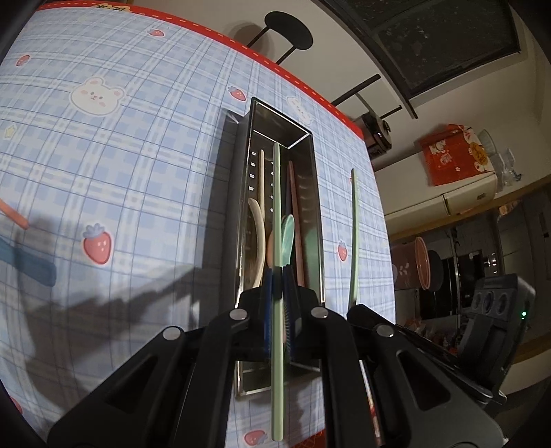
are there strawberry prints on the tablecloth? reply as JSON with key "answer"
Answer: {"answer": "yes"}
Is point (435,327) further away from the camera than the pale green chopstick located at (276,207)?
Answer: yes
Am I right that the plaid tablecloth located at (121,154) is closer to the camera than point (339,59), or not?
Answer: yes
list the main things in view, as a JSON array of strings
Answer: ["utensil tray", "pale green sticks", "wooden utensils", "checked tablecloth", "black stool", "gripper"]
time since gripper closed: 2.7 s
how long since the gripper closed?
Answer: 2.7 s
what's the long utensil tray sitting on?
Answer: the checked tablecloth
